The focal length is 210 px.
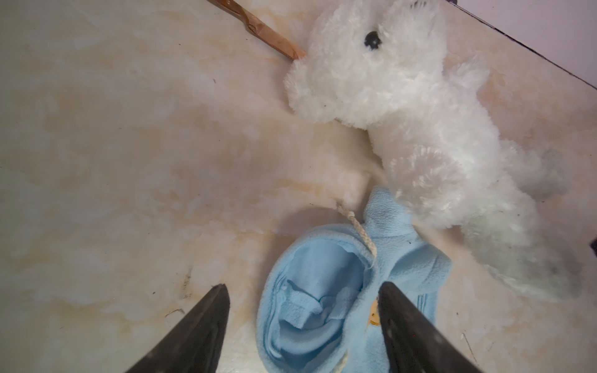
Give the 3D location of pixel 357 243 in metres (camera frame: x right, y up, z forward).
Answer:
(0.048, -0.053, 0.178)

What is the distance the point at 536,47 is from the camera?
0.433 metres

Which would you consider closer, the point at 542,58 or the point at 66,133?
the point at 66,133

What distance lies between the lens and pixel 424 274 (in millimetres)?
192

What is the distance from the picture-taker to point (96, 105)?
0.568 ft

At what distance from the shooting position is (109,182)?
16.5 centimetres

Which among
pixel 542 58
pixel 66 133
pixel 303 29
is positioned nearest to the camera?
pixel 66 133

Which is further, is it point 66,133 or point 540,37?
point 540,37

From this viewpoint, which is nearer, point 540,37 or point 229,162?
point 229,162

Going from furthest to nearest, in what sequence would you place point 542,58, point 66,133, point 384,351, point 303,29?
point 542,58 > point 303,29 > point 384,351 > point 66,133

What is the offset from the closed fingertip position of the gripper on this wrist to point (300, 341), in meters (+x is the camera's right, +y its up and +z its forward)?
(-0.001, -0.070, 0.070)

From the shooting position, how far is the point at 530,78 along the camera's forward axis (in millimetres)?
384

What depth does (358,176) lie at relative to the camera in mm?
233

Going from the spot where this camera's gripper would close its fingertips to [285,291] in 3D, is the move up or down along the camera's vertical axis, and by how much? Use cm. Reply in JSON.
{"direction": "down", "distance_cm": 3.9}

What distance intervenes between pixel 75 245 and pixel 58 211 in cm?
2.6

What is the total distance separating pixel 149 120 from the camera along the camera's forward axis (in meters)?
0.182

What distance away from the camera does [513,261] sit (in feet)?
0.586

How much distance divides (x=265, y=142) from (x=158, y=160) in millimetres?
94

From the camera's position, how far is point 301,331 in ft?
0.559

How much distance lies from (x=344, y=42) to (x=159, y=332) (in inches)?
9.93

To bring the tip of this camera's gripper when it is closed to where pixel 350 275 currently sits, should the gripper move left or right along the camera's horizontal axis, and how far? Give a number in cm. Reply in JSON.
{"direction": "right", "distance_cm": 4.4}

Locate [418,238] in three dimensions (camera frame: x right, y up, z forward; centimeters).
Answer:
(11.8, -5.8, 21.0)

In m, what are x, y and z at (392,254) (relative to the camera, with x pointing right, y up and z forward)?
(0.083, -0.066, 0.191)

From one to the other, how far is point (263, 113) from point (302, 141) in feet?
0.157

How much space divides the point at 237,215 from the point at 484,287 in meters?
0.299

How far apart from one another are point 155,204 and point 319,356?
17.2 cm

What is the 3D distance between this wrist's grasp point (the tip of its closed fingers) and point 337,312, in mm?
99
